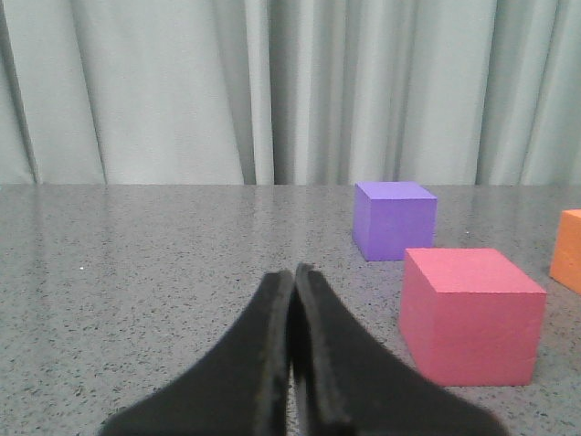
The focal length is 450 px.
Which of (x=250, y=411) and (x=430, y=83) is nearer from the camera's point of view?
(x=250, y=411)

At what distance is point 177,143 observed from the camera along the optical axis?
2.097 ft

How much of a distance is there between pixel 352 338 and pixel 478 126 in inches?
25.52

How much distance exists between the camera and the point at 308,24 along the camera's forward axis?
1.943 feet

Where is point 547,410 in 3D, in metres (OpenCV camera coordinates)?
(0.134, 0.101, 0.240)

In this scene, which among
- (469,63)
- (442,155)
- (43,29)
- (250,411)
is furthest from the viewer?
(442,155)

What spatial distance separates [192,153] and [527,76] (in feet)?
1.611

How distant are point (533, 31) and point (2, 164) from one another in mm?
759

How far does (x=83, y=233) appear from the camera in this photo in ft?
1.537

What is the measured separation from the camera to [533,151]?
0.676m

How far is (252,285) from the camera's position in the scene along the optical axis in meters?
0.364

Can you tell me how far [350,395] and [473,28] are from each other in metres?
0.657

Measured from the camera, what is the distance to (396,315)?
1.061ft

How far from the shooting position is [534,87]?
643mm

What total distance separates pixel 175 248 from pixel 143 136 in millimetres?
267

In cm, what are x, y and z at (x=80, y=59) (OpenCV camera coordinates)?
(-27.7, -20.9, 58.9)

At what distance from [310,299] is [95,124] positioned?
0.613m

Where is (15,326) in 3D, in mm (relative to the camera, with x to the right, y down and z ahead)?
(-183, 72, 305)

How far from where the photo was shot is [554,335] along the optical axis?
305 mm

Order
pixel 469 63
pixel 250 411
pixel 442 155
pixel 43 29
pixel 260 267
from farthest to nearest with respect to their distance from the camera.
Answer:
pixel 442 155 > pixel 469 63 > pixel 43 29 > pixel 260 267 > pixel 250 411

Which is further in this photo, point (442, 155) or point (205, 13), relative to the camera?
point (442, 155)

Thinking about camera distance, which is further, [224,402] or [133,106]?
[133,106]

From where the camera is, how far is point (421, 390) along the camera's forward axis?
0.067 metres
